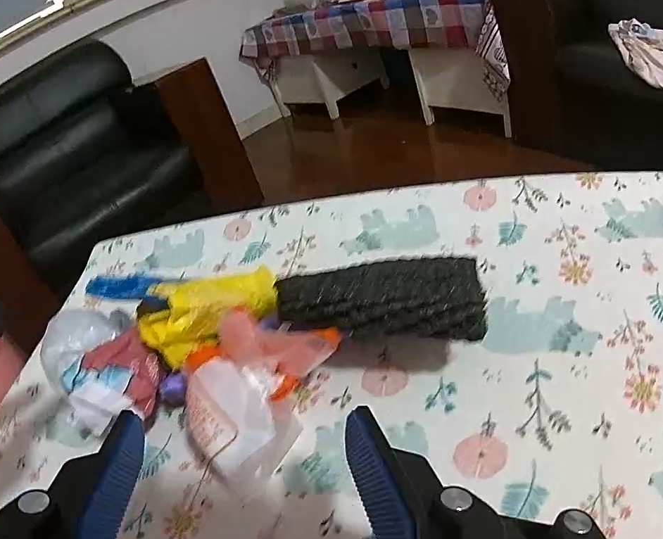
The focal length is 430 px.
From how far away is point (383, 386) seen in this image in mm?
205

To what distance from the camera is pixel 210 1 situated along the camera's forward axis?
174.7 cm

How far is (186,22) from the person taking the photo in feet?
5.608

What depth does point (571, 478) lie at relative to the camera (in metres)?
0.143

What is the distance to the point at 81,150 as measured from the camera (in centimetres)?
130.5

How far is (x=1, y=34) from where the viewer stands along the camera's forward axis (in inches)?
45.50

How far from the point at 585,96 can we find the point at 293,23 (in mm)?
1248

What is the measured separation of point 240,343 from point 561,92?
1296mm

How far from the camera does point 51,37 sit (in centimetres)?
129.3

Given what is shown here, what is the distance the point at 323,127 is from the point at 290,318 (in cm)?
187.9

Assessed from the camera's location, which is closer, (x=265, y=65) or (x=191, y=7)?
(x=191, y=7)

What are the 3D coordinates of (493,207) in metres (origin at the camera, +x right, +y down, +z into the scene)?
(0.112, -0.043, 0.282)

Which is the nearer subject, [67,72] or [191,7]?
[67,72]

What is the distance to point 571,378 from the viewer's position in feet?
0.586

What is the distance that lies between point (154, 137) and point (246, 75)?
0.965 metres

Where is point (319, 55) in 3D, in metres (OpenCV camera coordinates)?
(-0.016, -0.982, 1.830)

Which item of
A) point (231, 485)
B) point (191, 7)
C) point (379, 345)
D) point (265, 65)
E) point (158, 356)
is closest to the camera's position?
point (231, 485)

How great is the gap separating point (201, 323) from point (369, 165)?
139.9 centimetres

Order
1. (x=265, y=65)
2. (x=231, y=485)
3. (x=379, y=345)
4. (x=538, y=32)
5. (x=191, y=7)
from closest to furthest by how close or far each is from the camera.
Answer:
(x=231, y=485) < (x=379, y=345) < (x=538, y=32) < (x=191, y=7) < (x=265, y=65)

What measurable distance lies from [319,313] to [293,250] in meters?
0.122

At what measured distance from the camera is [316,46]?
1.710 metres

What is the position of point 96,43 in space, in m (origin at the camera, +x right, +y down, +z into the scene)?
(-0.873, -0.930, 1.370)
